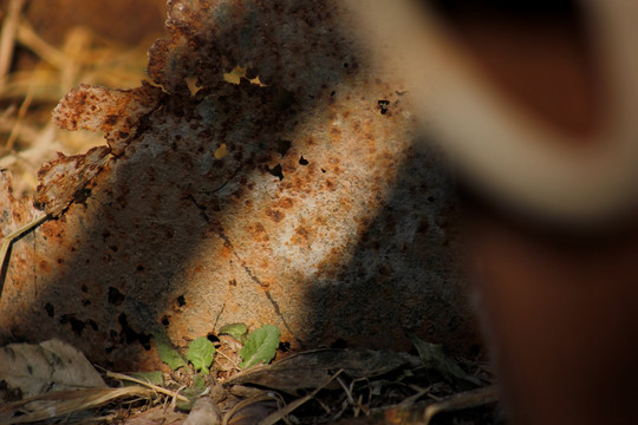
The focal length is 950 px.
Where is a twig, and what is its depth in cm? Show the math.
Pixel: (148, 385)
Edges: (106, 372), (187, 398)
Size in pixels = √((187 - 106)² + (398 - 372)²) = 85 px
Physical size ≈ 3.1 cm
Distance from the camera = focal length × physical size / size in pixels = 950 × 3.1 / 85 = 34.6 cm
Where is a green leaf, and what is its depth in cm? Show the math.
Pixel: (442, 363)
Edges: (410, 338), (480, 385)
Size in pixels = √((480 - 410)² + (385 - 338)²) = 84 px
Physical size ≈ 2.9 cm
Distance from the camera = focal length × physical size / size in pixels = 950 × 2.9 / 84 = 32.8 cm
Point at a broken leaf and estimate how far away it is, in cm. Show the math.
Pixel: (321, 367)
Edges: (229, 381), (416, 360)
Size in pixels = √((416 - 229)² + (381 - 360)²) = 188 px
Physical size ≈ 6.7 cm
Distance from the camera = focal length × physical size / size in pixels = 950 × 6.7 / 188 = 33.9 cm
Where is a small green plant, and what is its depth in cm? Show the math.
Pixel: (260, 346)
Edges: (242, 367), (275, 327)
Size in pixels = √((275 - 242)² + (367 - 327)²) = 52 px
Physical size ≈ 1.9 cm
Distance from the camera = focal length × physical size / size in pixels = 950 × 1.9 / 52 = 34.7 cm
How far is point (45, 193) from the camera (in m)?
0.350
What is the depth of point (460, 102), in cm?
20.5
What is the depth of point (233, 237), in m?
0.343
